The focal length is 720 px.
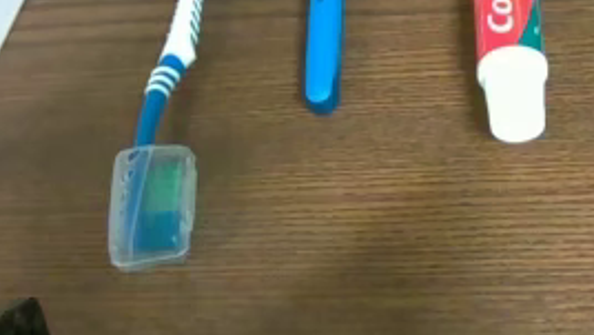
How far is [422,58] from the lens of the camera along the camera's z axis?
0.794 ft

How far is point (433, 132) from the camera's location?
0.746ft

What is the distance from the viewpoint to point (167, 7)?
28.2cm

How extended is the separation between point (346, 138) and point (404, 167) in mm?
22

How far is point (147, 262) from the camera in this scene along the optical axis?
22.6cm

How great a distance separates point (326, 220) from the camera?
22.3cm

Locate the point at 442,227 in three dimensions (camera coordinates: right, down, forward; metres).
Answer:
(0.043, 0.018, 0.212)

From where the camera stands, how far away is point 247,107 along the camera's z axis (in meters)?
0.250

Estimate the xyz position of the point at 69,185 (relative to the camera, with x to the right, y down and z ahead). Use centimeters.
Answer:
(-7.4, 0.5, 25.2)

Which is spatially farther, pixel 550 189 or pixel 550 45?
pixel 550 45

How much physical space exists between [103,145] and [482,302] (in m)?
0.138

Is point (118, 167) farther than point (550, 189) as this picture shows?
Yes

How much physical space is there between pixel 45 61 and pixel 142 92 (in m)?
0.045

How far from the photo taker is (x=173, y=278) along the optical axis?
22.7cm

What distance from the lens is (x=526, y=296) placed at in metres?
0.197

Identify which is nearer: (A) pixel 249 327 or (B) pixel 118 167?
(A) pixel 249 327

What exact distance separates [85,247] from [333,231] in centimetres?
7.9

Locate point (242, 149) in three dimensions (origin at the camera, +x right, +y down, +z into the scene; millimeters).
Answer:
(-17, -6, 242)

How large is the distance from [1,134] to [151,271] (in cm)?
8.5

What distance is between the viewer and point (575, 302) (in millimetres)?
193

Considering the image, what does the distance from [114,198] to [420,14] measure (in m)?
0.119
